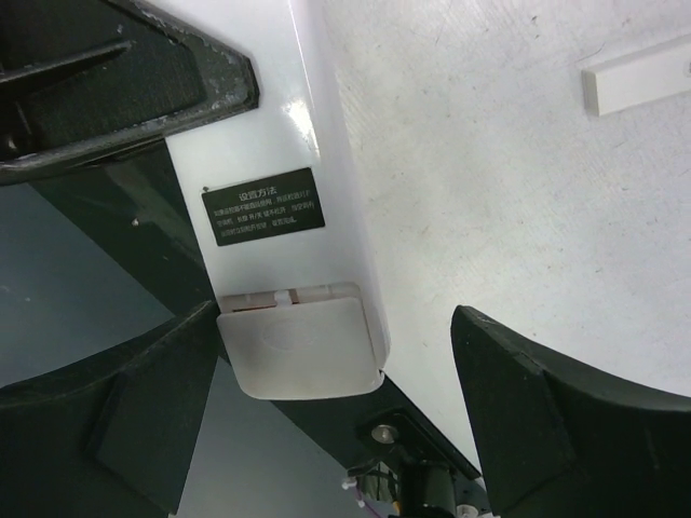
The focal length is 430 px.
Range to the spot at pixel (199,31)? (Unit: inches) about 4.3 inches
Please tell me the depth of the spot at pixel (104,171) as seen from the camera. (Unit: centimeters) about 37.8 centimeters
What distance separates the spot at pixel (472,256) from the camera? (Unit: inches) about 14.4 inches
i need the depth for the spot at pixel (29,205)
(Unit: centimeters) about 41.1 centimeters
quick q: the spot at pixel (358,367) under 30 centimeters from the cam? yes
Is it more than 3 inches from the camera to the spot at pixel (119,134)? yes
